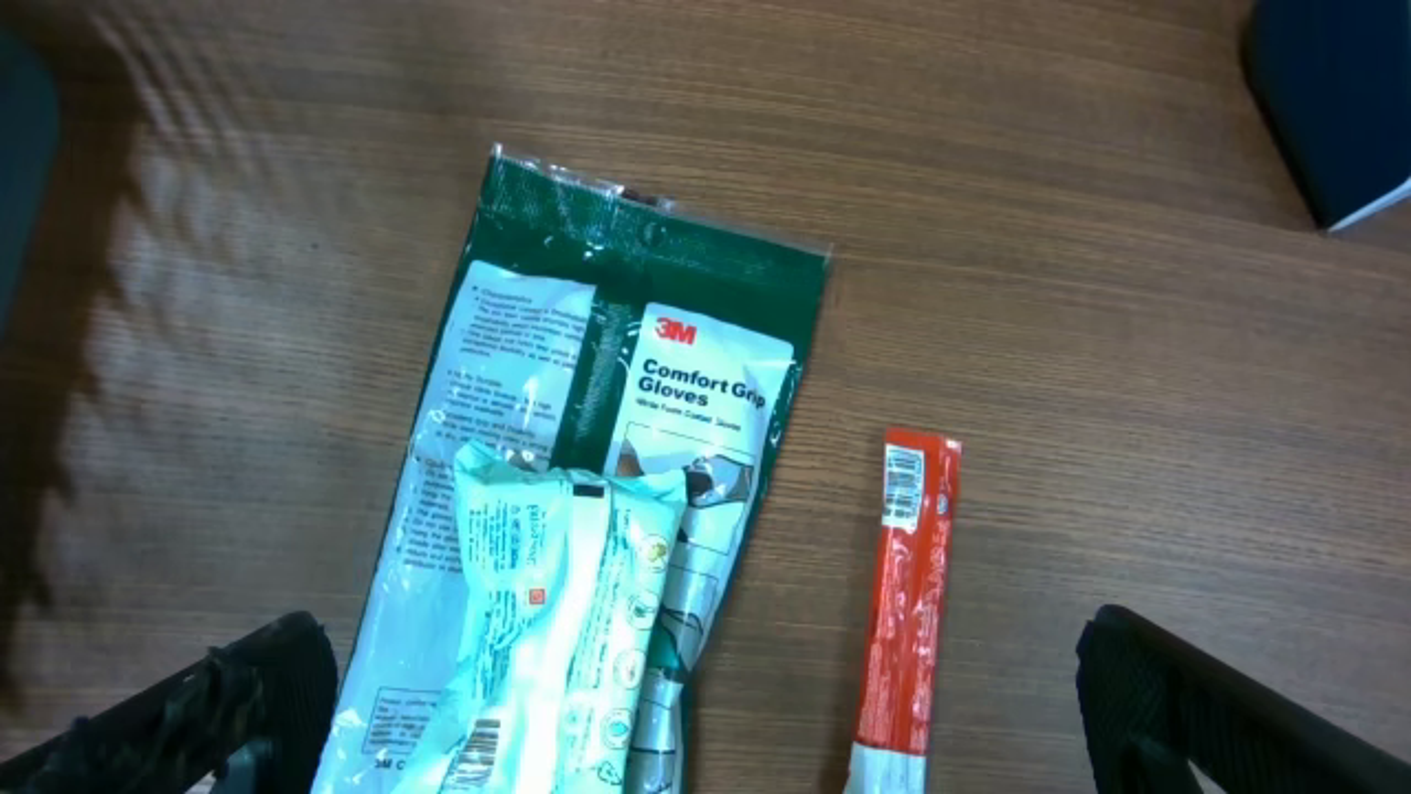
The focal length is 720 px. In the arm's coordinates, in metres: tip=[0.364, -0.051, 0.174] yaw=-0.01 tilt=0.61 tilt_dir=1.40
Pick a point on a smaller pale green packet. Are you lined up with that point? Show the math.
Smaller pale green packet: pixel (565, 530)
Spot straight below the gripper: (655, 560)
Error right in the image ≈ -0.031 m
Error up in the image ≈ 0.011 m
Image right, in the arm's axes = (cos(yaw), sin(yaw)) = (cos(-0.01), sin(-0.01)) = (1.000, -0.010)
Image up, in the arm's axes = (-sin(yaw), cos(yaw)) = (0.010, 1.000)
Move = error right · image right + error up · image up = -0.031 · (1.000, -0.010) + 0.011 · (0.010, 1.000) = (-0.031, 0.011) m
Target = tip + move = (0.364, -0.051) + (-0.031, 0.011) = (0.333, -0.040) m
Length of the move = √((-0.031)² + 0.011²) = 0.033 m
Lined up (within 0.02 m)? 0.033 ≥ 0.02, so no
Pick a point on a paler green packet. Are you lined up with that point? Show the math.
Paler green packet: pixel (625, 342)
Spot straight below the gripper: (655, 560)
Error right in the image ≈ -0.013 m
Error up in the image ≈ 0.080 m
Image right, in the arm's axes = (cos(yaw), sin(yaw)) = (cos(-0.01), sin(-0.01)) = (1.000, -0.010)
Image up, in the arm's axes = (-sin(yaw), cos(yaw)) = (0.010, 1.000)
Move = error right · image right + error up · image up = -0.013 · (1.000, -0.010) + 0.080 · (0.010, 1.000) = (-0.012, 0.080) m
Target = tip + move = (0.364, -0.051) + (-0.012, 0.080) = (0.352, 0.029) m
Length of the move = √((-0.012)² + 0.080²) = 0.081 m
Lined up (within 0.02 m)? 0.081 ≥ 0.02, so no
